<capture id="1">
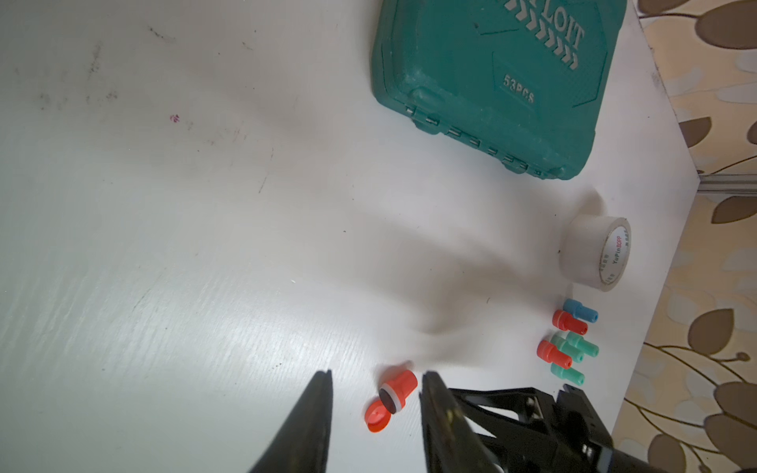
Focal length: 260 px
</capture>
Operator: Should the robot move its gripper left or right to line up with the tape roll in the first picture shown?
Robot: Right.
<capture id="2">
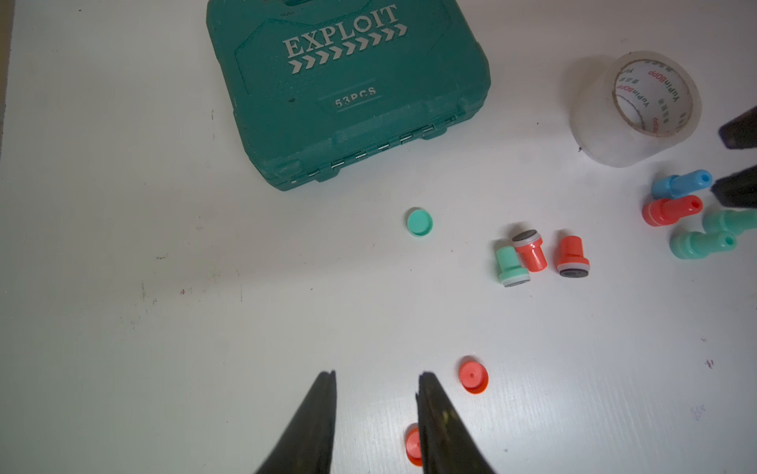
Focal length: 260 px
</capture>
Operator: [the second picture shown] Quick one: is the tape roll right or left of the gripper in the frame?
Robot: Right.
